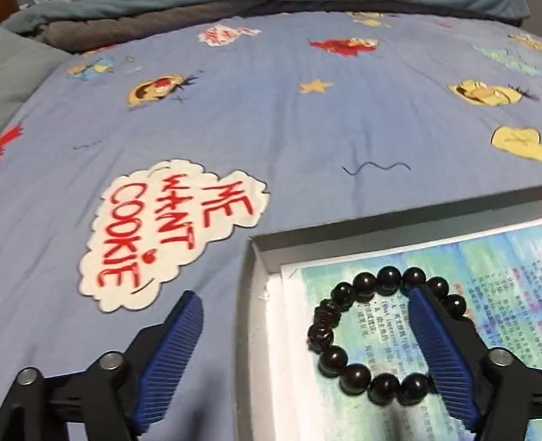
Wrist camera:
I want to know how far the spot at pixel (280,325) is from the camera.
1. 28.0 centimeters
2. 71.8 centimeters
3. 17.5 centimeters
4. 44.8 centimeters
3
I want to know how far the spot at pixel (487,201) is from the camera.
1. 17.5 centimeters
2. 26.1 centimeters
1
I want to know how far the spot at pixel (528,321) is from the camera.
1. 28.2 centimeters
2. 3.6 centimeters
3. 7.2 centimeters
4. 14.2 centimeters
4
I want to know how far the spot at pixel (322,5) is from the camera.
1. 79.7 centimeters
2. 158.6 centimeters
1
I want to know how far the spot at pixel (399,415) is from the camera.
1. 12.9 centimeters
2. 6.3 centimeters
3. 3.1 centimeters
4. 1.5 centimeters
1
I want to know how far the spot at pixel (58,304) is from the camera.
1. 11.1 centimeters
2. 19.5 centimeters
2
